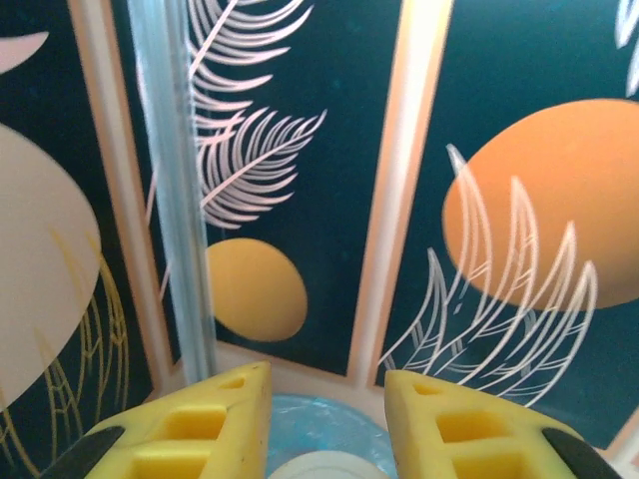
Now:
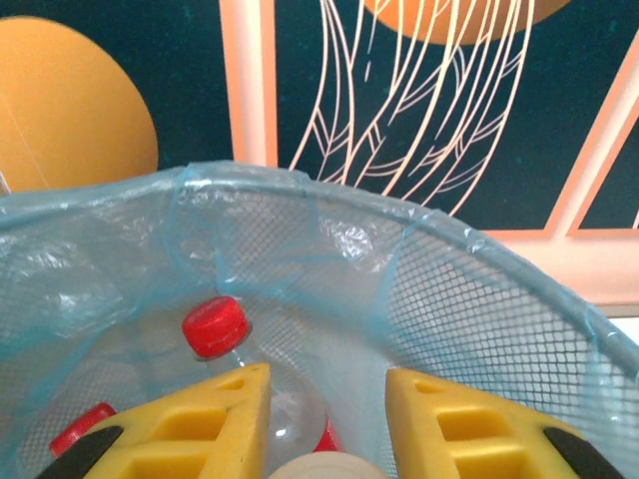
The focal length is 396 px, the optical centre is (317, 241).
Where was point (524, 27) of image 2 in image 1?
[586, 309]
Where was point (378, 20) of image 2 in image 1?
[470, 282]
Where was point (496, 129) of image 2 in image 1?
[560, 366]
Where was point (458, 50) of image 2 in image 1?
[531, 311]
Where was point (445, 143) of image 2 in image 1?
[514, 364]
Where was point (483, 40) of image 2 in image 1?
[551, 310]
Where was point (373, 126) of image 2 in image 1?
[457, 340]
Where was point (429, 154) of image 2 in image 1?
[500, 368]
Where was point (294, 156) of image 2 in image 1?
[394, 343]
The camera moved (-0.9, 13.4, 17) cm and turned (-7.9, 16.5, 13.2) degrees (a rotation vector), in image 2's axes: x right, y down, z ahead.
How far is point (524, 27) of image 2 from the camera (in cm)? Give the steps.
Same point in image 1: (586, 309)
Lens distortion: small
Corrected for the turn = (586, 309) rotated by (7.9, -16.5, -13.2) degrees = (444, 206)
Shift in y = 206 - 27 = 179 px
Pixels from centre = 206 - 241 = -35 px
Depth = (focal length * move down - pixels from centre * move ahead) / shift = (396 * 13.4 - (-35) * 17) / 179 = (5306.4 - (-595)) / 179 = 5901.4 / 179 = 33.0 cm
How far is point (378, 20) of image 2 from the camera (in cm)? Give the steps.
Same point in image 1: (470, 282)
Lens distortion: small
Corrected for the turn = (470, 282) rotated by (7.9, -16.5, -13.2) degrees = (349, 205)
Shift in y = 205 - 20 = 185 px
Pixels from centre = 205 - 241 = -36 px
Depth = (focal length * move down - pixels from centre * move ahead) / shift = (396 * 13.4 - (-36) * 17) / 185 = (5306.4 - (-612)) / 185 = 5918.4 / 185 = 32.0 cm
